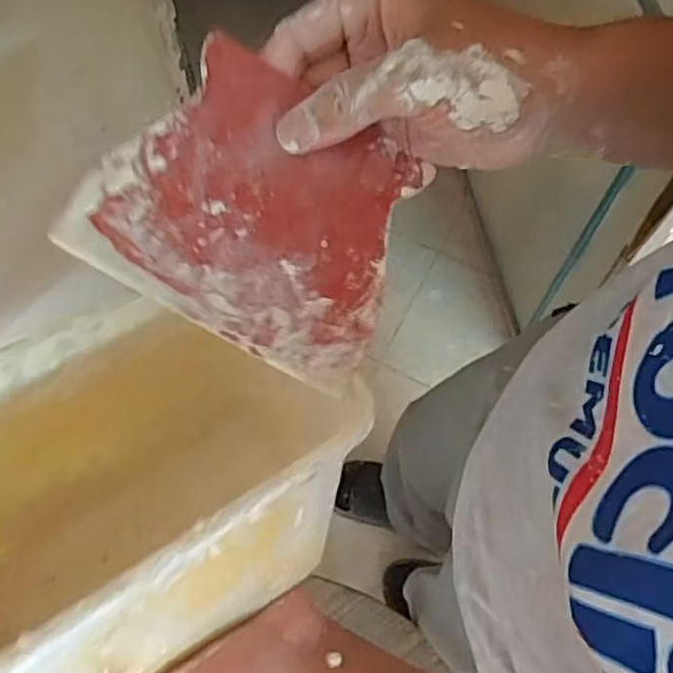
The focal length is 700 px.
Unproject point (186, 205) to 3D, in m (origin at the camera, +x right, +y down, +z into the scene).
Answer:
(-0.059, -0.052, 0.276)

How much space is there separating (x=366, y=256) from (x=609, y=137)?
5.01 inches

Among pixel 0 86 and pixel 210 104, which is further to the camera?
pixel 0 86

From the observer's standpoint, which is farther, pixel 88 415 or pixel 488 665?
pixel 488 665

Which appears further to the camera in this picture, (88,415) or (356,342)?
(88,415)

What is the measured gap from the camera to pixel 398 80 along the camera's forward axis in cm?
25.7

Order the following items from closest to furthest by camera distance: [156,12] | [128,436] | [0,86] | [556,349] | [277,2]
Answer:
[128,436]
[556,349]
[0,86]
[156,12]
[277,2]

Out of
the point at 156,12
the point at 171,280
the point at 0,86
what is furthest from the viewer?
the point at 156,12

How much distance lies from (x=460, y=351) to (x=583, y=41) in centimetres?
132.2

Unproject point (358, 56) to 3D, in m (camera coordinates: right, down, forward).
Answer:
(0.009, -0.118, 0.290)

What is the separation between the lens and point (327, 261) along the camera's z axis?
0.280 meters

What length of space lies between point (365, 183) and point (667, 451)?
163 mm

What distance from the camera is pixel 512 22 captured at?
0.889 feet

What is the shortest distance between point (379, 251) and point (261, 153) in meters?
0.063

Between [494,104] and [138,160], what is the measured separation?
0.458 ft

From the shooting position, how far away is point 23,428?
11.77 inches

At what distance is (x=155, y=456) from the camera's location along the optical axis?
1.185 ft

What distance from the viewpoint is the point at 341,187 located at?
288mm

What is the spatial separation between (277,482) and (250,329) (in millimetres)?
61

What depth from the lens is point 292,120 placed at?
0.918 ft

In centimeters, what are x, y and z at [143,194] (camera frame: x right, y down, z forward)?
(-7.5, -5.6, 27.4)

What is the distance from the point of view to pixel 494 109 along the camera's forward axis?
0.261 metres

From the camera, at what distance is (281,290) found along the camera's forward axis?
27.6 cm
